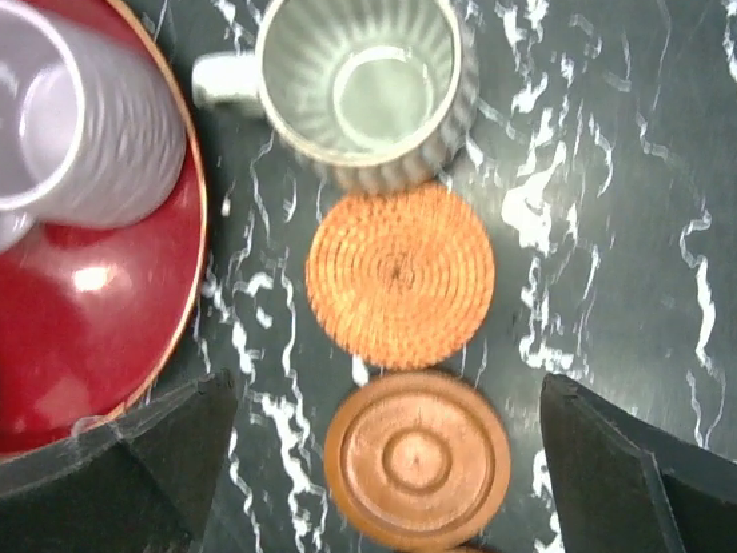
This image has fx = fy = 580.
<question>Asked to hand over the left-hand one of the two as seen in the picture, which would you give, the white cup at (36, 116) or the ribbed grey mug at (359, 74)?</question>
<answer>the white cup</answer>
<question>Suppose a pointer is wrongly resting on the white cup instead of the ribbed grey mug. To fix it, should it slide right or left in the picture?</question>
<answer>right</answer>
